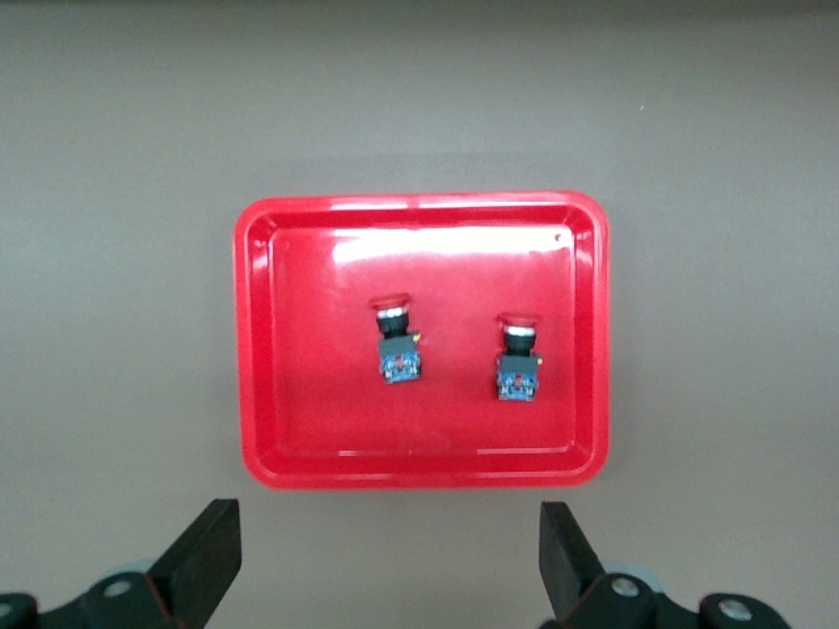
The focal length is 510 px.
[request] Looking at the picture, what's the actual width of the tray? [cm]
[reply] 33.1
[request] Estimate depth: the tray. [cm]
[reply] 46.3
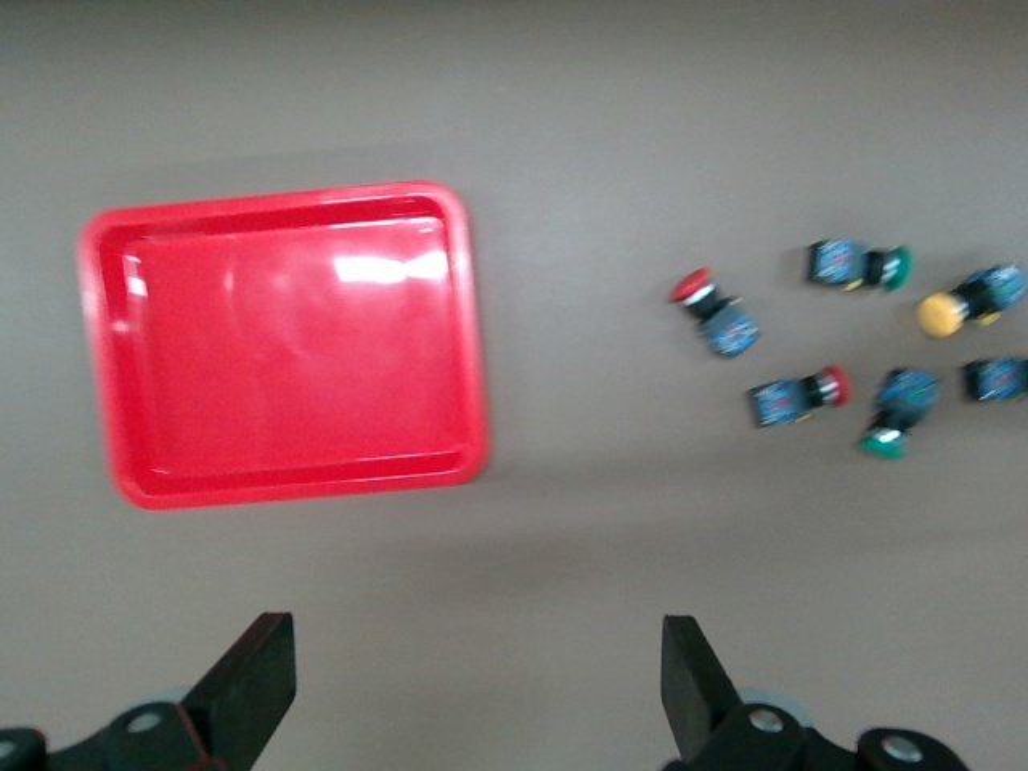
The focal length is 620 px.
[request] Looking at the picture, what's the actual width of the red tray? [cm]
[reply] 34.1
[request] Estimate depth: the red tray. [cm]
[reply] 56.4
